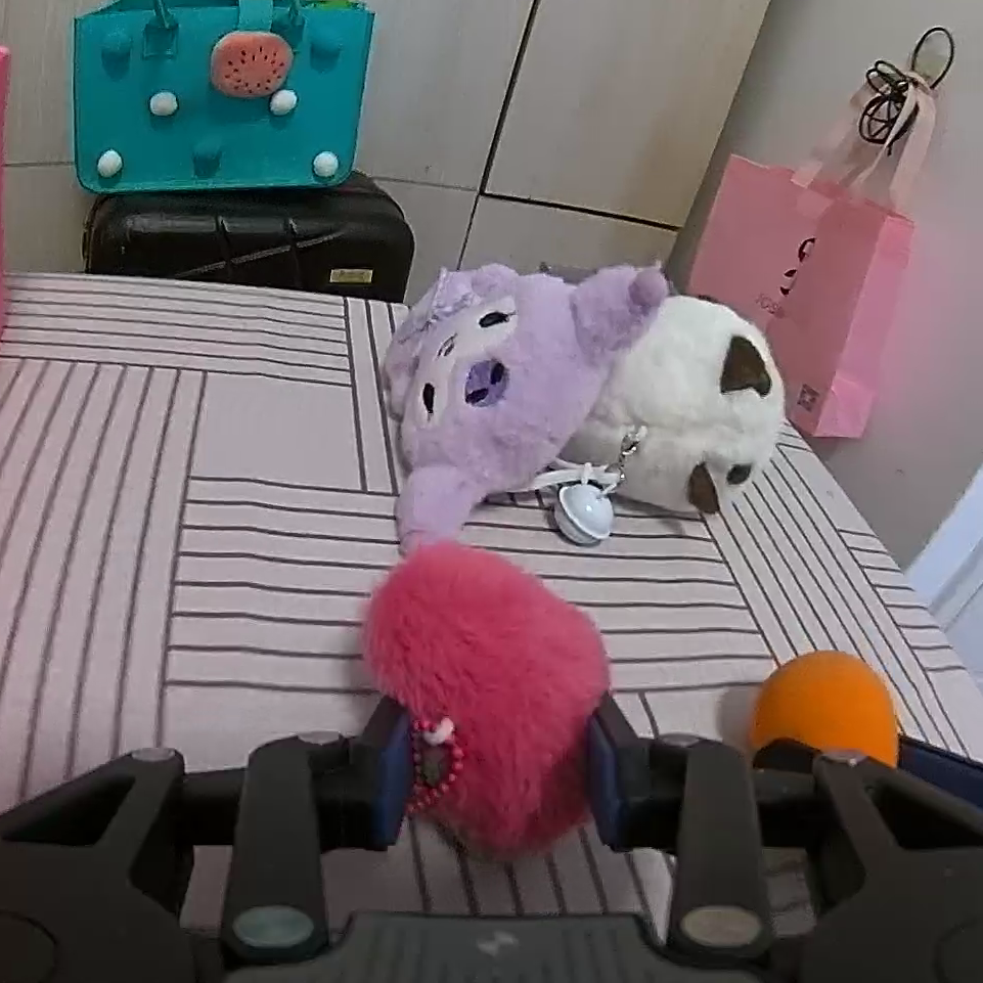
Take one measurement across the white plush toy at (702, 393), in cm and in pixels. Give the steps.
Real size ≈ 7.0 cm
Edges: (636, 499), (748, 322)
Size in the image = √((748 - 636)² + (499 - 322)²) = 209 px
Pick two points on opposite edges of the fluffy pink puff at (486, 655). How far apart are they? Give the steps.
Real size ≈ 6.3 cm
Edges: (439, 542), (560, 834)
Size in the image = √((560 - 439)² + (834 - 542)²) = 316 px
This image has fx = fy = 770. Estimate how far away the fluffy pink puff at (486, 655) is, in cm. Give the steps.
Distance from the camera = focal length × real size / size in the image = 770 × 6.3 / 316 = 15.4 cm
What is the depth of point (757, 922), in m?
0.060
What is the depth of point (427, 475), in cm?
22.5
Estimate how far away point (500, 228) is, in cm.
103.3
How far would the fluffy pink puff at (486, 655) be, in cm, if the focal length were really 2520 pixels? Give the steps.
Distance from the camera = focal length × real size / size in the image = 2520 × 6.3 / 316 = 50.2 cm
